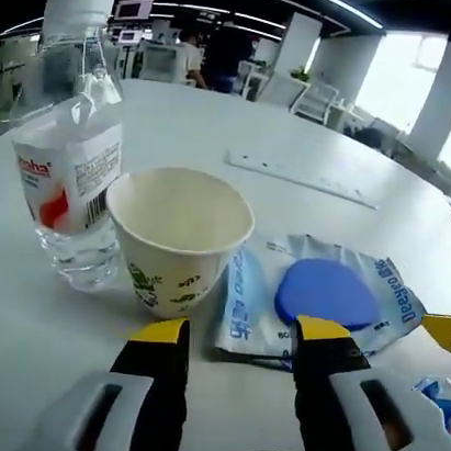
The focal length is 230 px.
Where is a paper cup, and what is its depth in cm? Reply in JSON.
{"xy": [182, 221], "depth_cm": 14.7}
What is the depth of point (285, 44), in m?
3.705
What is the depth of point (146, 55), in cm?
188.6
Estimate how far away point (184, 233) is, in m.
0.151
